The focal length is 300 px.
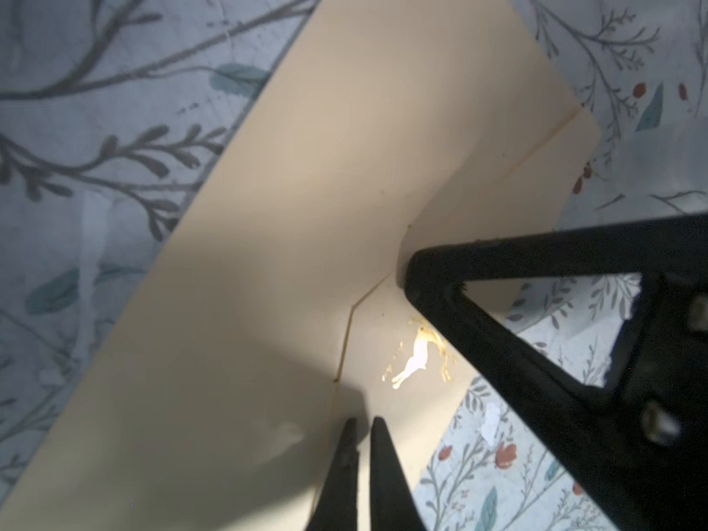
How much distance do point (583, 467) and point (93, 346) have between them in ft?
0.386

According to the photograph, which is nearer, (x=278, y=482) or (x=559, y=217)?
(x=278, y=482)

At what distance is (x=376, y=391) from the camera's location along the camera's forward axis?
0.330ft

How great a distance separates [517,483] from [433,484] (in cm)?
4.6

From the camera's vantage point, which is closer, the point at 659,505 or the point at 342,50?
the point at 659,505

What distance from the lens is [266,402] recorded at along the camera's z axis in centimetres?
9.0

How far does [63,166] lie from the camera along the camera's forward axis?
7.1 cm

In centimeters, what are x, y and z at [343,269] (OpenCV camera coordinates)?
(-0.3, 0.1, 9.2)

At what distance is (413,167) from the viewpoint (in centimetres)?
9.5

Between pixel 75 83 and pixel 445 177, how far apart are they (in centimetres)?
9.9

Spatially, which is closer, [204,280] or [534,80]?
[204,280]

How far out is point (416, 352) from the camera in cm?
10.4

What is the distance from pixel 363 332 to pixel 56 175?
0.086 metres

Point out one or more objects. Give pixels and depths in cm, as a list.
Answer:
- envelope (306,184): 8.6 cm

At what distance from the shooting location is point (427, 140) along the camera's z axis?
0.095 metres

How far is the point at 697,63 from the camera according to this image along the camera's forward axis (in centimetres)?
13.5

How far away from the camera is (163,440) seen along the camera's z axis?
0.272 feet

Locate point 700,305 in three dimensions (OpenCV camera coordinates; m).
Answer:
(0.064, 0.007, 0.053)
